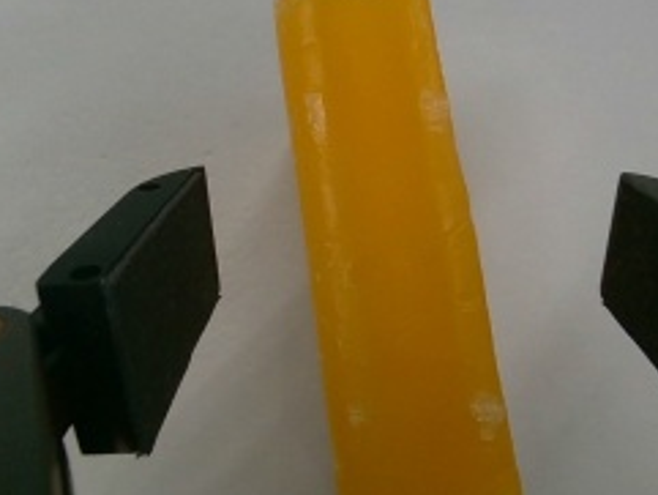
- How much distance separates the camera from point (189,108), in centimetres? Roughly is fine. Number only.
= 17
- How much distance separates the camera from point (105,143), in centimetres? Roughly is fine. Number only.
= 17
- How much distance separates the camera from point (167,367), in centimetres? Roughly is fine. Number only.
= 9
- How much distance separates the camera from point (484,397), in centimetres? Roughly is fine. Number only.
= 9
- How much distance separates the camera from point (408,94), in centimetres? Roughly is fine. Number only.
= 10
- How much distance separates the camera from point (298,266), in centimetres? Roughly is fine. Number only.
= 16
